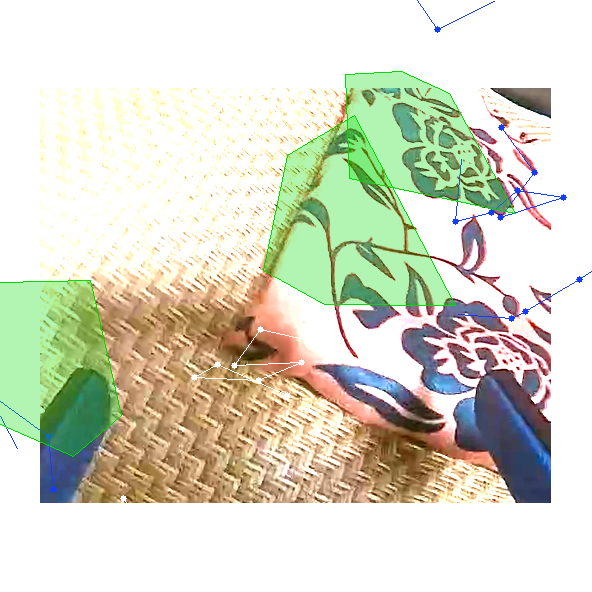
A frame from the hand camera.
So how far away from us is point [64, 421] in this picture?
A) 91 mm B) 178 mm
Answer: A
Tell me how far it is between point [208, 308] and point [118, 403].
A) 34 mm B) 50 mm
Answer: B
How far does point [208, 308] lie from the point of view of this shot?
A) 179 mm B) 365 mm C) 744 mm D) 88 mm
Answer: A
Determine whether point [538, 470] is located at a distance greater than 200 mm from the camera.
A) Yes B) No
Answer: B
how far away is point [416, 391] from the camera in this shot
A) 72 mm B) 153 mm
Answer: B
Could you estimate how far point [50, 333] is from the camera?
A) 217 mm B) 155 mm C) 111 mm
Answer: B
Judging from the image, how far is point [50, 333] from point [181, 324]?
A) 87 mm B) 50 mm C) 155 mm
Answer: B
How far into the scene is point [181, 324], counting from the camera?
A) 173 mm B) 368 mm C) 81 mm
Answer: A
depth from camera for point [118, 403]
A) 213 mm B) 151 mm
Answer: B
